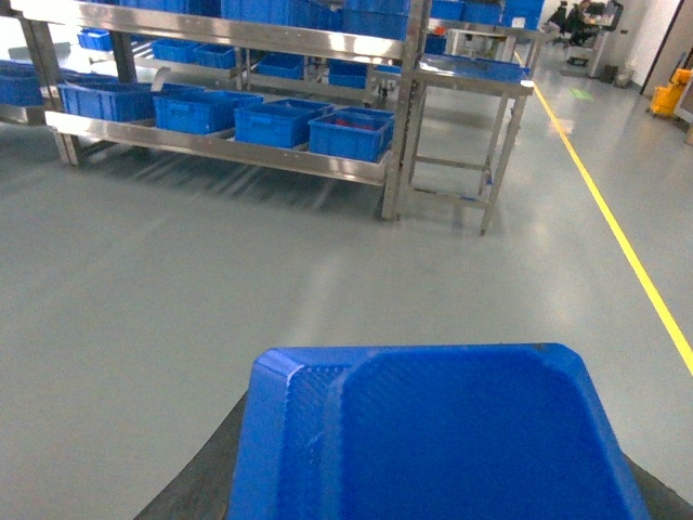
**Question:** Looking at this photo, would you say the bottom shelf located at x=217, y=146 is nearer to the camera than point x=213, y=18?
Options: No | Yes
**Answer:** No

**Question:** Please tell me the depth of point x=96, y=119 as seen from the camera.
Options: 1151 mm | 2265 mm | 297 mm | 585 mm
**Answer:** 2265 mm

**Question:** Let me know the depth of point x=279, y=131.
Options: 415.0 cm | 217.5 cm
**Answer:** 217.5 cm

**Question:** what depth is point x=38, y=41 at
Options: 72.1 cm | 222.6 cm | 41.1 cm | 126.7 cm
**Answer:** 222.6 cm

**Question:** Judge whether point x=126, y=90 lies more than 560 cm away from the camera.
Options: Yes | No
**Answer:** No

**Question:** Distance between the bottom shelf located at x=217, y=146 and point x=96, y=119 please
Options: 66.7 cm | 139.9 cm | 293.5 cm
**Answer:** 66.7 cm

